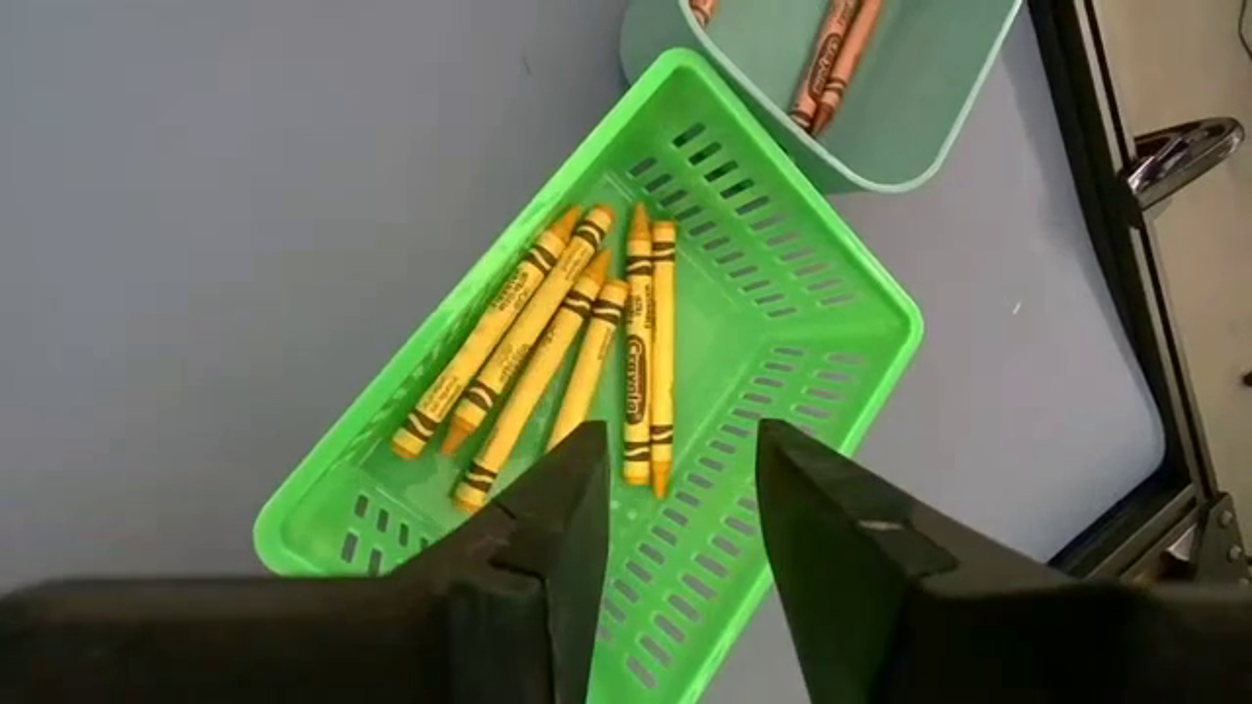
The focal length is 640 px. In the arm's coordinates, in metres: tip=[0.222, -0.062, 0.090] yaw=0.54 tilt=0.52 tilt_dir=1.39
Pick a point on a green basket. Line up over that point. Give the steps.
Green basket: at (724, 372)
Where the gripper would land: (550, 414)
Error right in the image ≈ 0.064 m
Error up in the image ≈ 0.012 m
Image right, in the arm's axes = (cos(yaw), sin(yaw)) = (cos(0.54), sin(0.54)) = (0.858, 0.514)
Image up, in the arm's axes = (-sin(yaw), cos(yaw)) = (-0.514, 0.858)
Move = error right × image right + error up × image up = 0.064 × (0.858, 0.514) + 0.012 × (-0.514, 0.858) = (0.049, 0.043) m
Target = tip + move = (0.222, -0.062) + (0.049, 0.043) = (0.271, -0.019) m
Distance to move = √(0.049² + 0.043²) = 0.065 m
Lined up to begin with (within 0.02 m)? 0.065 ≥ 0.02, so no
